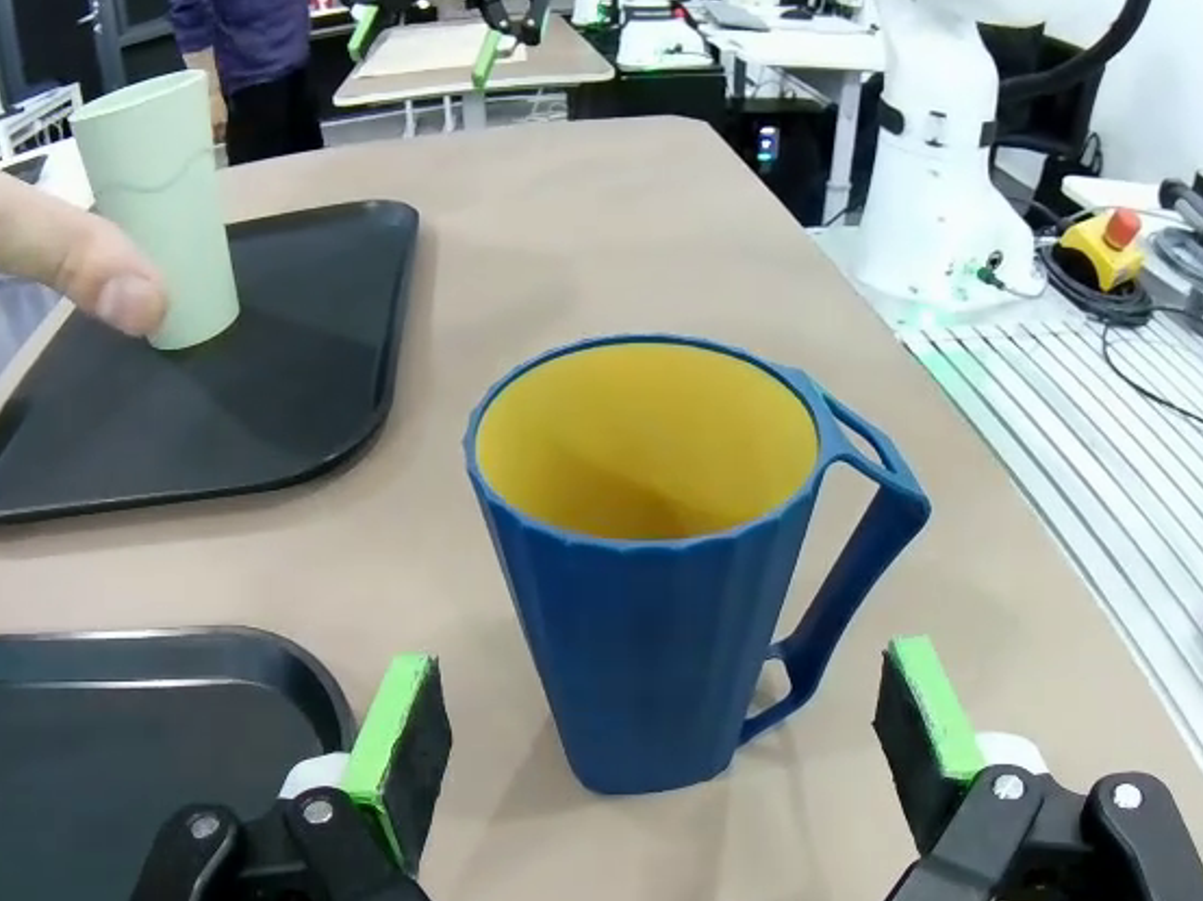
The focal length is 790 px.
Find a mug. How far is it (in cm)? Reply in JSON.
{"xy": [674, 552], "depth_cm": 13.9}
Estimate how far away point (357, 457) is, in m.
0.342
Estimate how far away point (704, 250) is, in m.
0.524
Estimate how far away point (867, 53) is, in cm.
180.5
